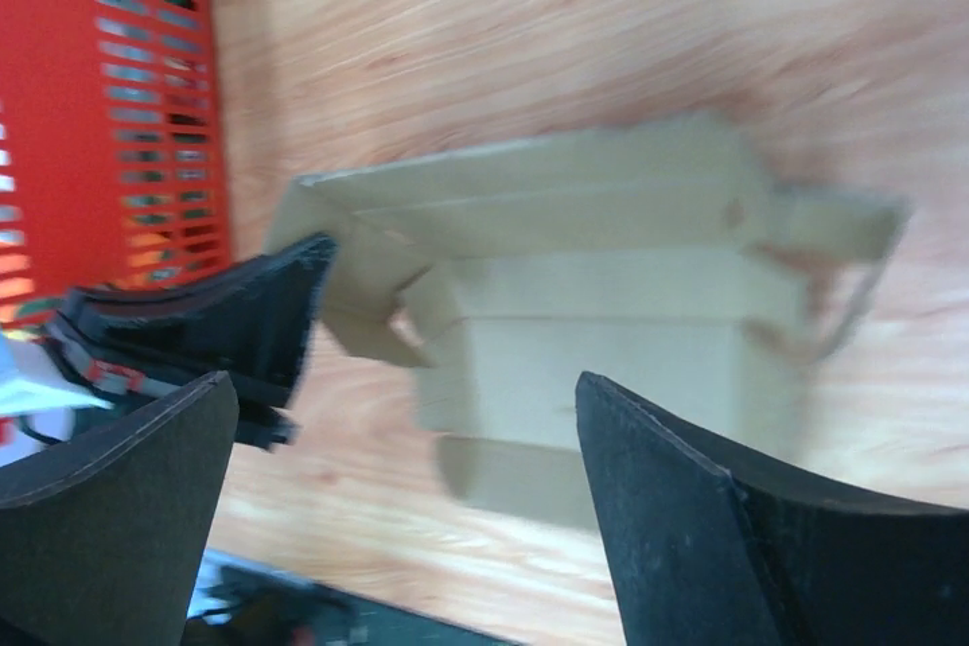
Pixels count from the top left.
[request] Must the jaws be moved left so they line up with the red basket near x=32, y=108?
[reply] Yep.
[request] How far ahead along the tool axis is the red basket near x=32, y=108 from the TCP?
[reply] It's 25.2 cm.
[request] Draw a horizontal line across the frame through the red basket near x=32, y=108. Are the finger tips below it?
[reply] Yep.
